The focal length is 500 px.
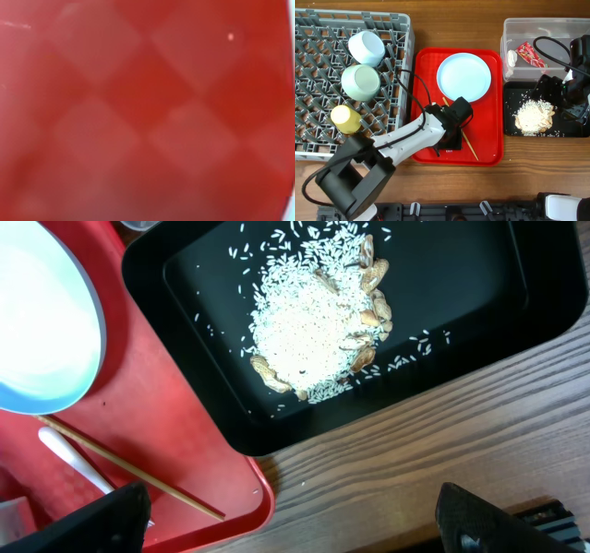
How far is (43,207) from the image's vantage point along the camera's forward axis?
9.8cm

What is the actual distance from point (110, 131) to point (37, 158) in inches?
0.59

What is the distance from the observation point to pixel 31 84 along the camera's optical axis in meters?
0.088

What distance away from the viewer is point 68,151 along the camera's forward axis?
0.304 feet

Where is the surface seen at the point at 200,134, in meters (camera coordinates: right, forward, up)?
(0.010, 0.089, -0.004)

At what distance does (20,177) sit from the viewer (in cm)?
9.5

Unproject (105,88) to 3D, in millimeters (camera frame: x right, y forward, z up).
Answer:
(-7, 87, 4)

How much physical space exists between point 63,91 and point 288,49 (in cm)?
3.9

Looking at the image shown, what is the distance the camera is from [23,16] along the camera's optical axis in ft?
0.275

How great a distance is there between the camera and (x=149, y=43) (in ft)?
0.274

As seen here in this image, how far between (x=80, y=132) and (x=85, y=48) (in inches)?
0.62

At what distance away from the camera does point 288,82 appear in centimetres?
8.4

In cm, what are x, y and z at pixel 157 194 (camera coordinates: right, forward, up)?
(0.2, 9.5, -1.6)

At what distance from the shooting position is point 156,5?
3.20 inches

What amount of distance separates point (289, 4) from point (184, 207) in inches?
1.66

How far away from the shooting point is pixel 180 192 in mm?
94
